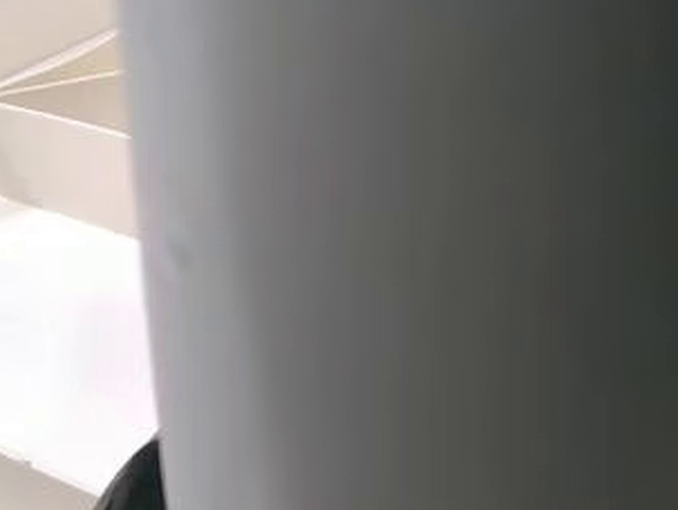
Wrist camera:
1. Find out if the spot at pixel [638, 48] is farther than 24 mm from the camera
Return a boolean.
True
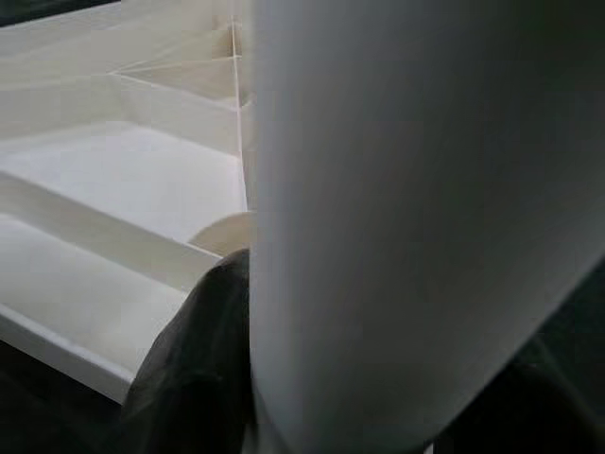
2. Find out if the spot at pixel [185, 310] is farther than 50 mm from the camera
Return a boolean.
True
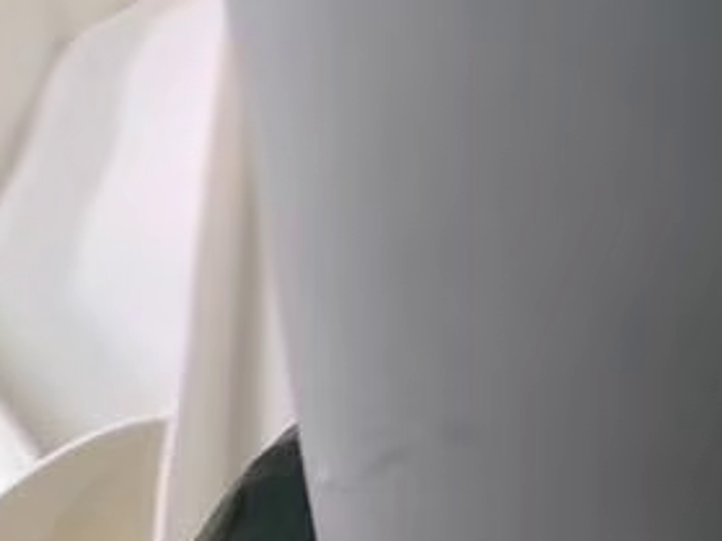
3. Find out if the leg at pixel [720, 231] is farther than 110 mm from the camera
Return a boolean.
False
